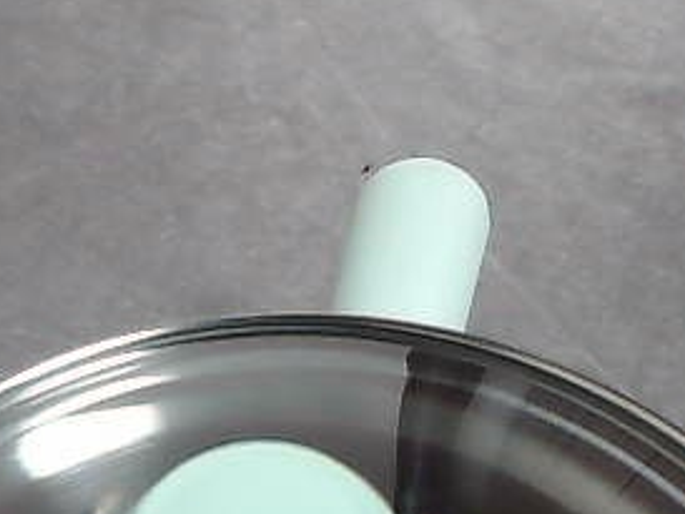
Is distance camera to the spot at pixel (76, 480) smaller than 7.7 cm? No.
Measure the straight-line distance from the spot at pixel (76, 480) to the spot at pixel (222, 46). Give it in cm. 38.9 cm.
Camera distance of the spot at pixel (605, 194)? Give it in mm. 461 mm.
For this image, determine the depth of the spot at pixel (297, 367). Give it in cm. 18.2 cm.
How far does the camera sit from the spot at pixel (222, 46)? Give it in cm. 53.8 cm.
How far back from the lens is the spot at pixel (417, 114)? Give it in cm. 50.0 cm.
